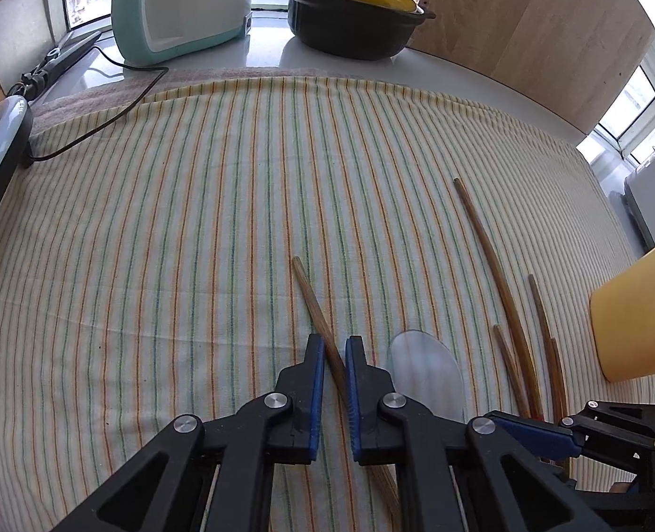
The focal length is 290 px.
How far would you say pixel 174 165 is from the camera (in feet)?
0.500

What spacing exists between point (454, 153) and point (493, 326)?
0.144 m

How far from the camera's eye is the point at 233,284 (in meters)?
0.131

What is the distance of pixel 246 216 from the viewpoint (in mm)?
148

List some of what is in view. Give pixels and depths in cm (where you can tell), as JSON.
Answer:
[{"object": "brown wooden chopstick", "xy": [312, 298], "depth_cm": 13.5}, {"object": "black cord", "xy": [108, 122]}, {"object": "striped cloth", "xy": [165, 255], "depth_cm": 12.9}, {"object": "teal appliance", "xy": [179, 15]}]

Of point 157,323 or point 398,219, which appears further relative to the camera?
point 398,219

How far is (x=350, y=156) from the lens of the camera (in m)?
0.183

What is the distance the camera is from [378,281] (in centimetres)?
14.7

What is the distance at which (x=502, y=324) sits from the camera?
0.152 m

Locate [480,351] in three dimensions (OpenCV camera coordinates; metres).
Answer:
(0.085, 0.048, 0.141)

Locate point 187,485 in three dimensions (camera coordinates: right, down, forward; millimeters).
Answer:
(-33, 50, 47)

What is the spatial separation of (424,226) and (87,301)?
19.4 centimetres

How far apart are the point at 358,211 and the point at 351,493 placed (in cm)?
14.6

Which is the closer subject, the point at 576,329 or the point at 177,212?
the point at 177,212

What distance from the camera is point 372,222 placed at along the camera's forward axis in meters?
0.162

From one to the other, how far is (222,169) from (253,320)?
9.2 cm

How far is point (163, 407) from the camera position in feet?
0.328

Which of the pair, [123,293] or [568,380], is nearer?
[123,293]
